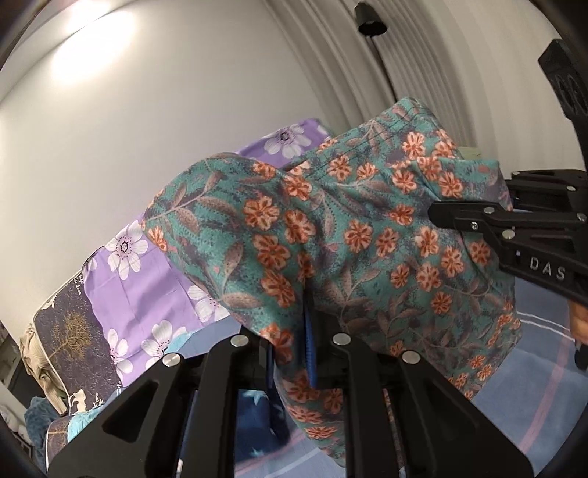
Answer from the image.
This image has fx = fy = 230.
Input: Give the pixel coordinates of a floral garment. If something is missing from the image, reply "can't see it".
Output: (349, 228)
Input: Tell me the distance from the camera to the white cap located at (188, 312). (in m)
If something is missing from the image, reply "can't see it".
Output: can't see it
